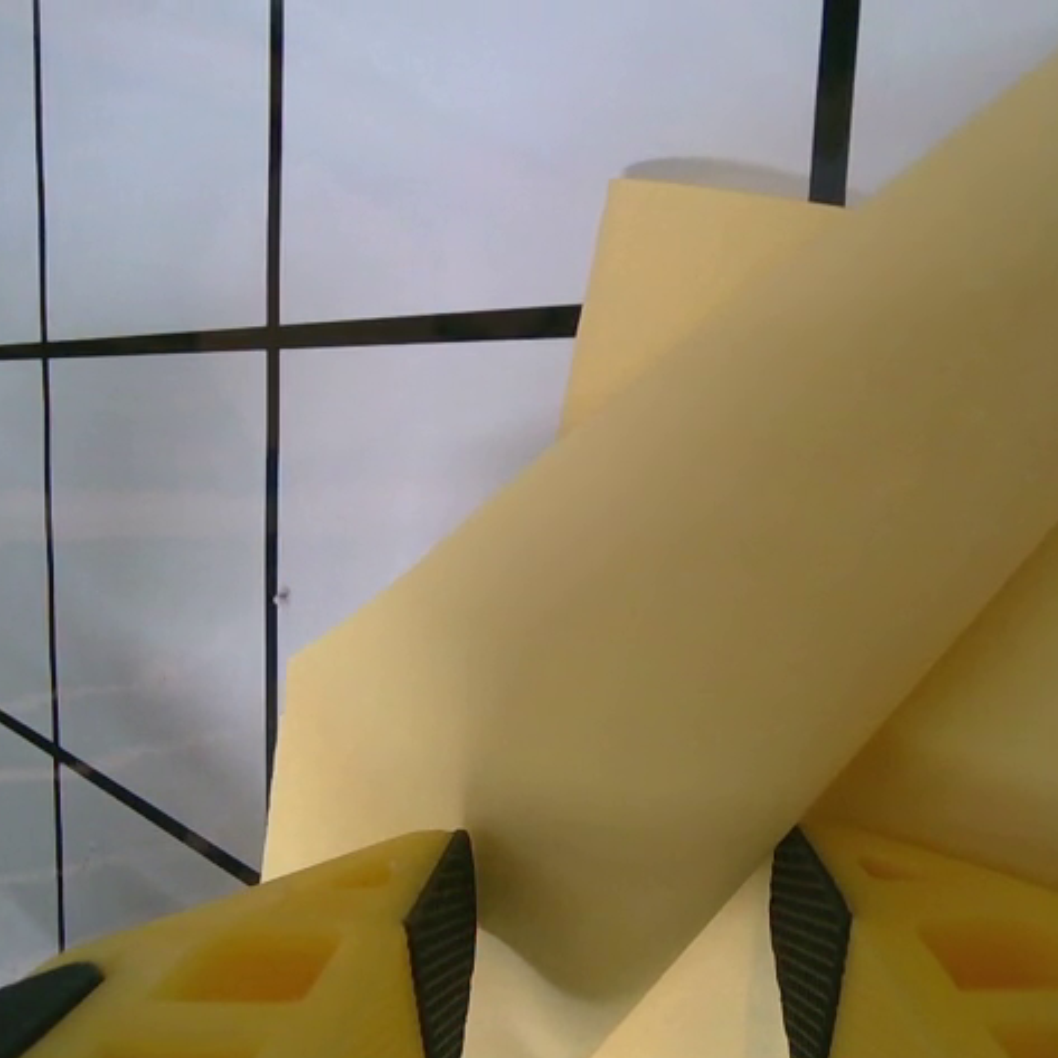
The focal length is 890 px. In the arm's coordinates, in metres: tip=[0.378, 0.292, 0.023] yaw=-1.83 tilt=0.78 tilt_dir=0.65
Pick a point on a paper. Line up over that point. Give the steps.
Paper: pixel (620, 681)
Spot straight below the gripper: (627, 872)
Gap right in the image ≈ 0.001 m
Gap up in the image ≈ 0.021 m
Image right, in the arm's axes = (cos(yaw), sin(yaw)) = (cos(-1.83), sin(-1.83)) = (-0.256, -0.967)
Image up, in the arm's axes = (-sin(yaw), cos(yaw)) = (0.967, -0.256)
Move = gap right * image right + gap up * image up = 0.001 * (-0.256, -0.967) + 0.021 * (0.967, -0.256) = (0.020, -0.006) m
New position = tip + move = (0.378, 0.292) + (0.020, -0.006) = (0.398, 0.286) m
Distance to move = sqrt(0.020^2 + (-0.006)^2) = 0.021 m
Lined up before moving (within 0.02 m)? 0.021 >= 0.02, so no
